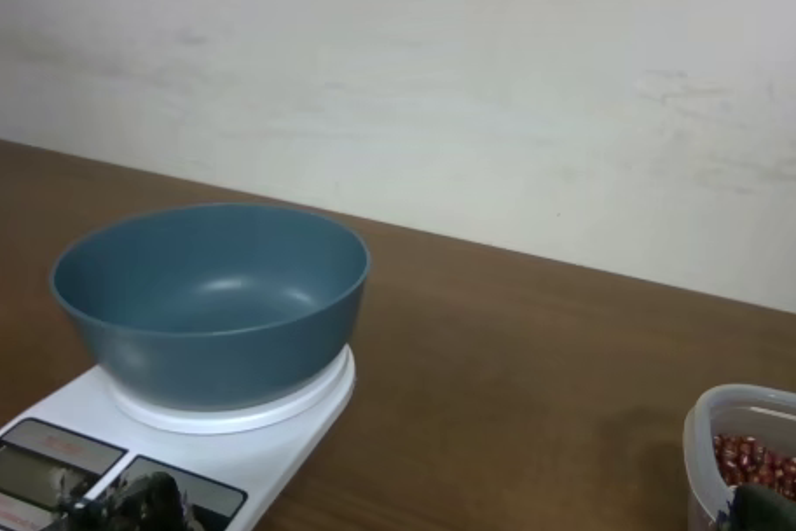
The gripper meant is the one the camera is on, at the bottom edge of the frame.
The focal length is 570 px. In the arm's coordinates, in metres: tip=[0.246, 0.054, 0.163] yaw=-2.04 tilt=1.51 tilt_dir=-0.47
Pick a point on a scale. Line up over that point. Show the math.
Scale: at (93, 437)
Spot straight below the gripper: below the image
Gap right in the image ~ -0.186 m
Gap up in the image ~ 0.164 m
Image right, in the arm's axes = (cos(yaw), sin(yaw)) = (cos(-2.04), sin(-2.04)) = (-0.452, -0.892)
Image up, in the arm's axes = (-sin(yaw), cos(yaw)) = (0.892, -0.452)
Move = gap right * image right + gap up * image up = -0.186 * (-0.452, -0.892) + 0.164 * (0.892, -0.452) = (0.230, 0.092) m
Target = tip + move = (0.246, 0.054) + (0.230, 0.092) = (0.476, 0.146) m
Length of the move = sqrt(0.230**2 + 0.092**2) = 0.248 m
Lined up before the move (within 0.02 m)? 0.248 >= 0.02, so no
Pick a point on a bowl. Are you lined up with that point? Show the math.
Bowl: at (210, 290)
Spot straight below the gripper: below the image
Gap right in the image ~ -0.166 m
Gap up in the image ~ 0.281 m
Image right, in the arm's axes = (cos(yaw), sin(yaw)) = (cos(-2.04), sin(-2.04)) = (-0.452, -0.892)
Image up, in the arm's axes = (-sin(yaw), cos(yaw)) = (0.892, -0.452)
Move = gap right * image right + gap up * image up = -0.166 * (-0.452, -0.892) + 0.281 * (0.892, -0.452) = (0.326, 0.021) m
Target = tip + move = (0.246, 0.054) + (0.326, 0.021) = (0.572, 0.075) m
Length of the move = sqrt(0.326**2 + 0.021**2) = 0.327 m
Lined up (within 0.02 m)? 0.327 >= 0.02, so no
